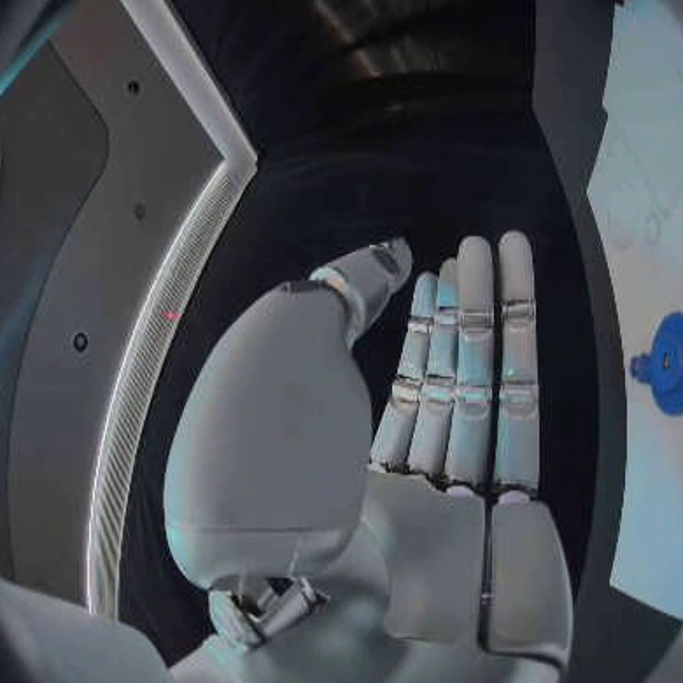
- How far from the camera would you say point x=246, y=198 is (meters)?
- 1.389 m
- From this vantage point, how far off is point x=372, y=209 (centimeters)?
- 83.4 cm
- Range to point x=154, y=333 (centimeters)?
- 113.3 cm
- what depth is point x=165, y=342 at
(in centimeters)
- 116.6 cm
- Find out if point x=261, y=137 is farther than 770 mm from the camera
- Yes
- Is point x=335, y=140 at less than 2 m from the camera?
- Yes
